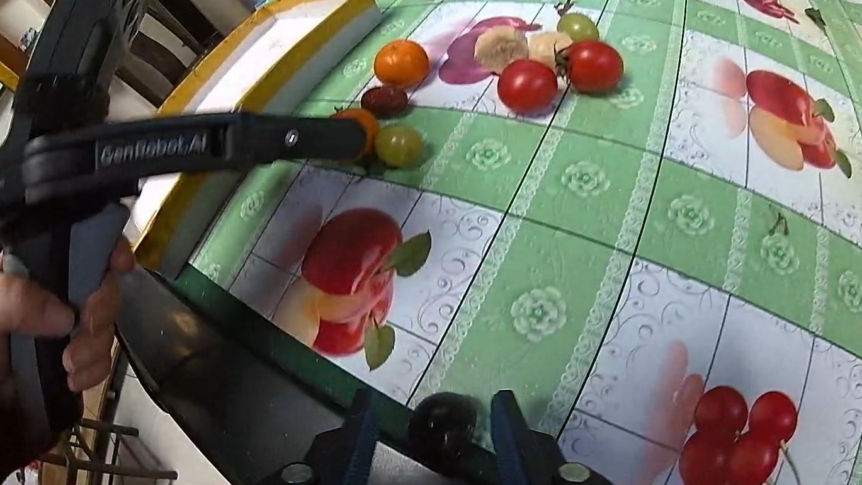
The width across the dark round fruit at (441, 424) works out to 23 mm.
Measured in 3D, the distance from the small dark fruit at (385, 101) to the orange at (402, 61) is 30 mm.
